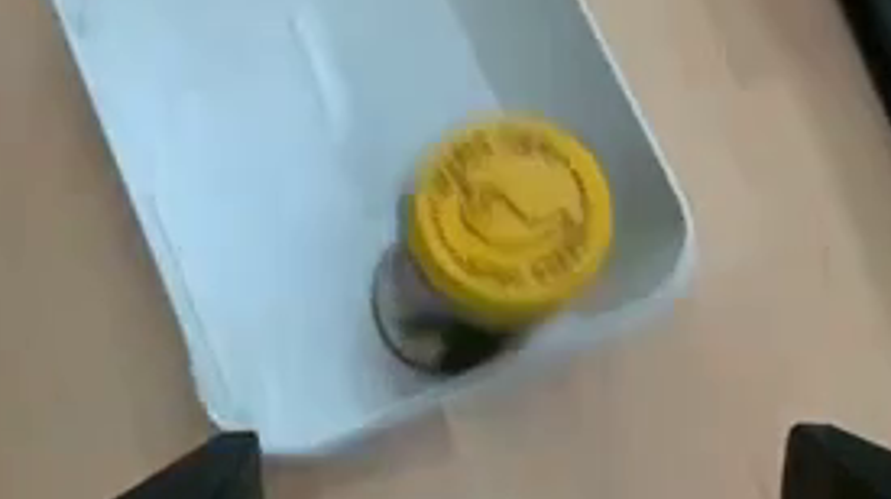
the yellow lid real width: 4.8cm
